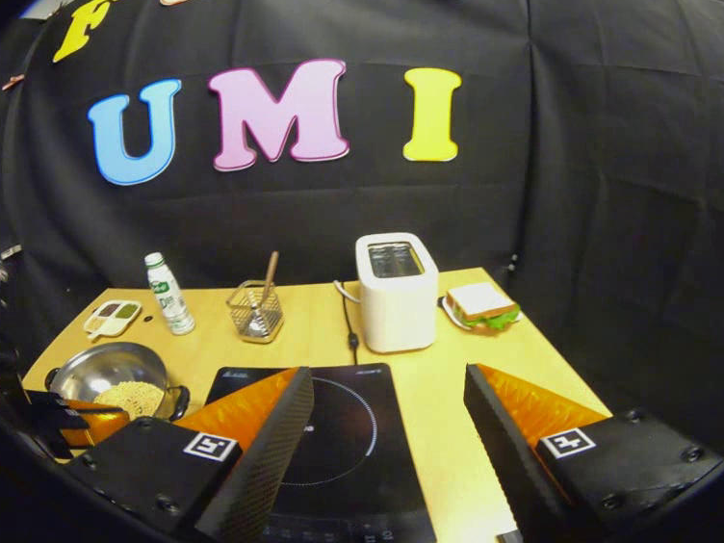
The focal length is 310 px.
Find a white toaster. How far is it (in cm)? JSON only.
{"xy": [397, 269], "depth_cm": 51.0}
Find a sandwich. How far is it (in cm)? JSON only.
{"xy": [478, 305], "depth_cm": 55.1}
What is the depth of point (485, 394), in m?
0.106
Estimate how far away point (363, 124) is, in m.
0.792
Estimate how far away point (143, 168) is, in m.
0.661
